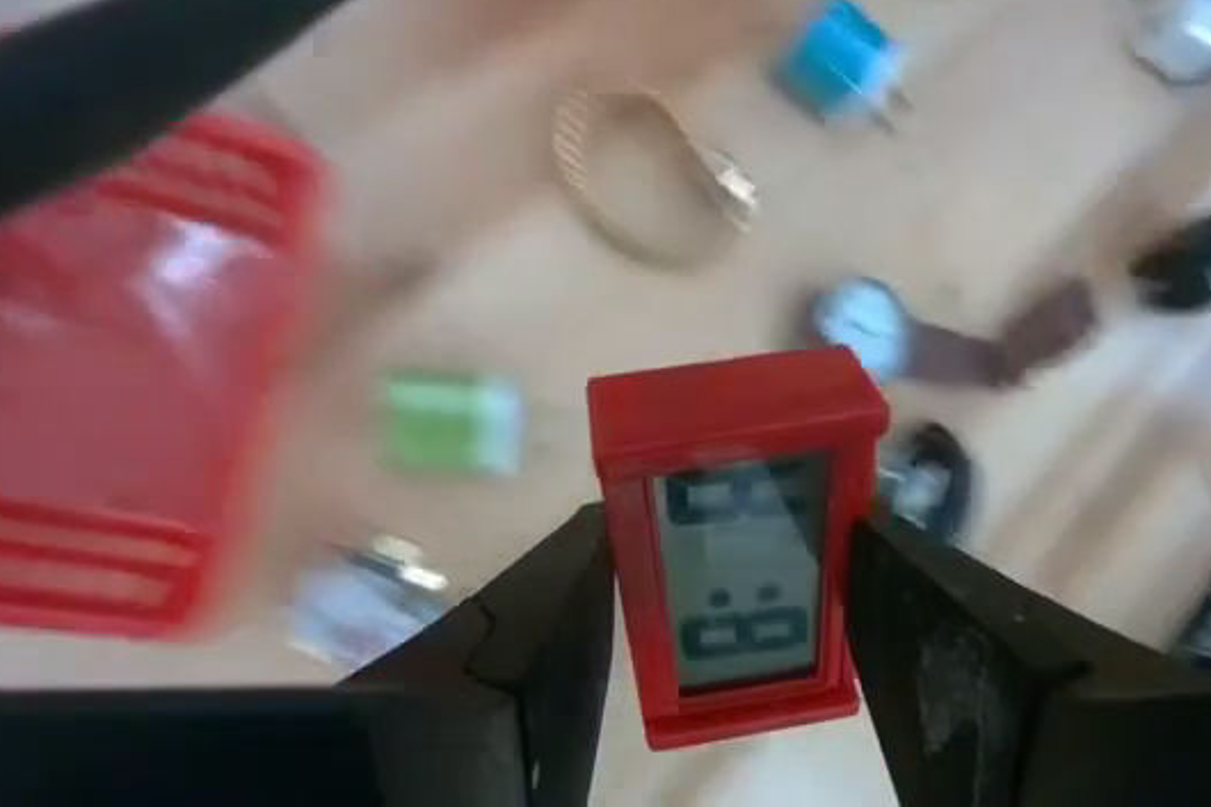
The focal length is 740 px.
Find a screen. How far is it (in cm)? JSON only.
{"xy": [732, 545], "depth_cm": 9.4}
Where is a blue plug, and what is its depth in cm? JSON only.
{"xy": [844, 56], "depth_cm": 25.6}
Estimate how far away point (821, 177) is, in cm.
28.4
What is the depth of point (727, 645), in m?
0.10
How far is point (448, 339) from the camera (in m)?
0.23
